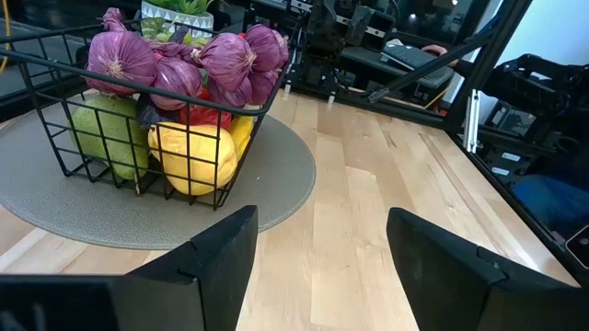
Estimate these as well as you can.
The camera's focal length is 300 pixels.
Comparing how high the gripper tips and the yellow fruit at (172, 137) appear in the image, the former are lower.
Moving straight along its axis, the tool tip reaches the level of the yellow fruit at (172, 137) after 7.0 inches.
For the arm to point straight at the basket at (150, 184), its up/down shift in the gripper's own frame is 2.9 inches down.
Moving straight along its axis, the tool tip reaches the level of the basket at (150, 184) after 8.2 inches.
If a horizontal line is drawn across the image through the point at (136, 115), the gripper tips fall below it.
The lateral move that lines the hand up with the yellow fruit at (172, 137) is 5.1 inches to the left.
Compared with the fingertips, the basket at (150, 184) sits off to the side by 6.9 inches to the left.
